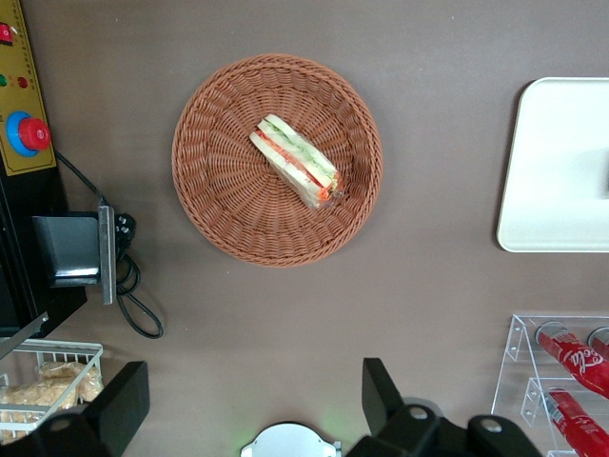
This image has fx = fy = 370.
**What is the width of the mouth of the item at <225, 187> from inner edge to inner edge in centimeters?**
Approximately 27.2 centimetres

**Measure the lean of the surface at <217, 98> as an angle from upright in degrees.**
Approximately 31 deg

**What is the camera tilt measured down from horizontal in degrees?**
Approximately 73 deg

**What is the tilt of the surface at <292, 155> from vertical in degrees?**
Approximately 45 deg

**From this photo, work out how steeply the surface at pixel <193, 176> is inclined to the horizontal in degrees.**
Approximately 59 deg

